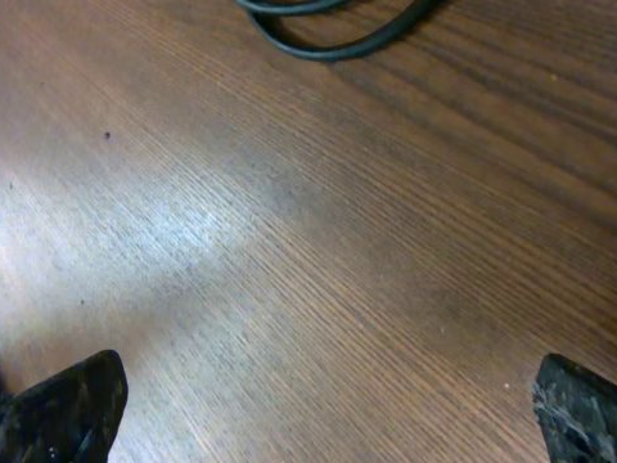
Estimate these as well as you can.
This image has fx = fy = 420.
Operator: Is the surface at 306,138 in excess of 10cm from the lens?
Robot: Yes
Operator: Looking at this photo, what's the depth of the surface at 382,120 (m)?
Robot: Roughly 0.154m
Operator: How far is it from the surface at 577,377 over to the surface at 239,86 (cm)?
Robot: Roughly 17.8cm
